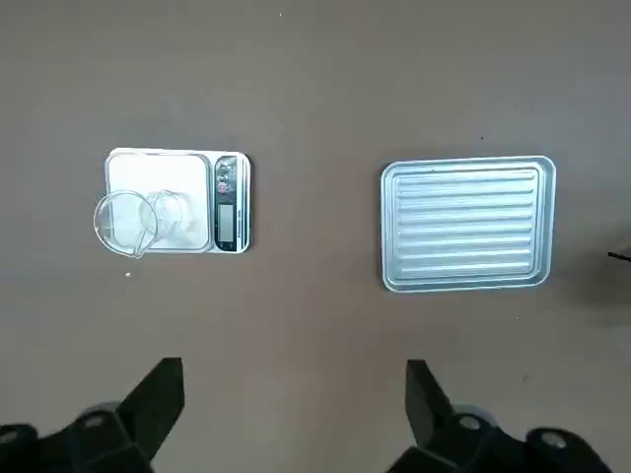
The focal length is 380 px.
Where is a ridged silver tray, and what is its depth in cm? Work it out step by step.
Pixel: (467, 222)
Endpoints: (382, 227), (552, 220)
Span in pixels = sqrt((552 - 382)**2 + (227 - 220)**2) = 170 px
Actual span ~ 25.6 cm
Depth = focal length * actual span / span in pixels = 380 * 25.6 / 170 = 57.2 cm
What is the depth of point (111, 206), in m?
0.512
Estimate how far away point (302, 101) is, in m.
0.548
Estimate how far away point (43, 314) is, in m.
0.600
